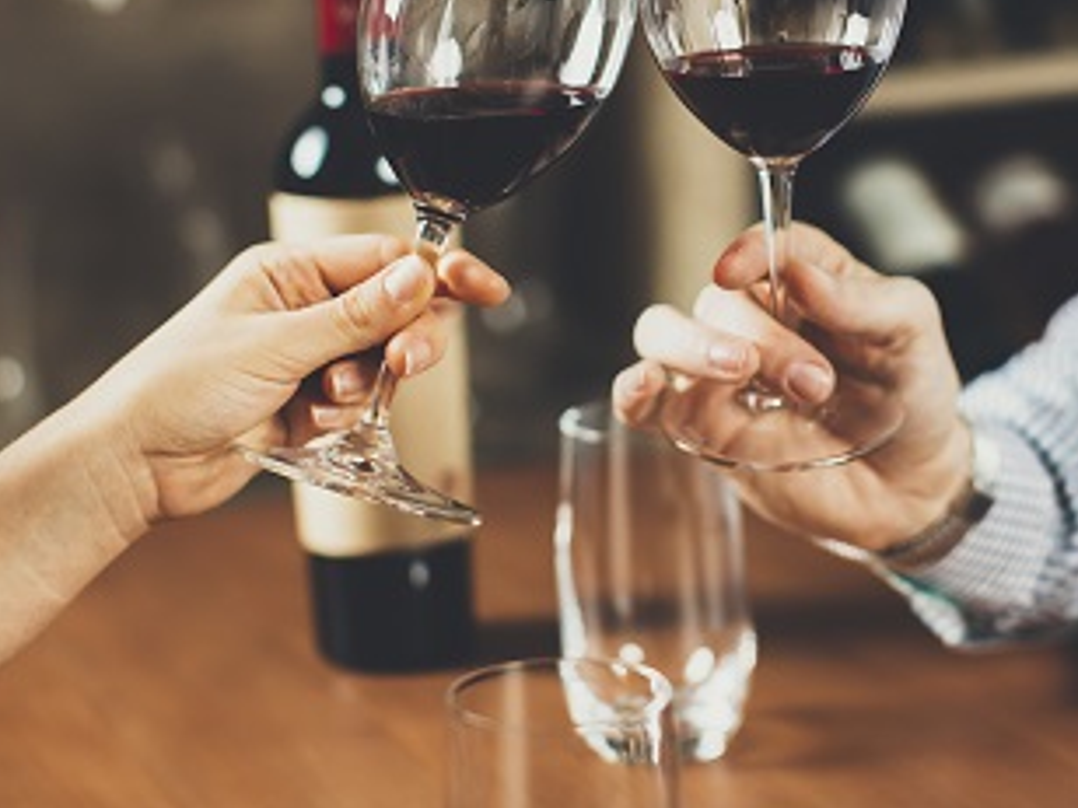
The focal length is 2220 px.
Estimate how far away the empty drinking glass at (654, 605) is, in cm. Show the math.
Endpoints: (664, 439), (689, 756)
True span ≈ 16.1 cm
Span in pixels = √((689 - 664)² + (756 - 439)²) = 318 px
Distance = focal length · true span / span in pixels = 2220 · 16.1 / 318 = 112.4 cm
